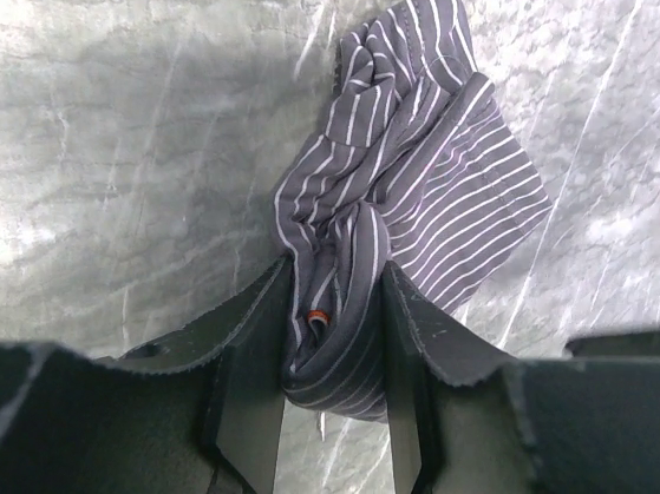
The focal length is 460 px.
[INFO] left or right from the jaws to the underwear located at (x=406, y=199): right
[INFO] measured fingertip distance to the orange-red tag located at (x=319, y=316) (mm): 21
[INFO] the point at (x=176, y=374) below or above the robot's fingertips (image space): below
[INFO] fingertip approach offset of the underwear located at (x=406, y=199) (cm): 1.9
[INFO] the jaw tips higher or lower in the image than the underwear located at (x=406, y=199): lower
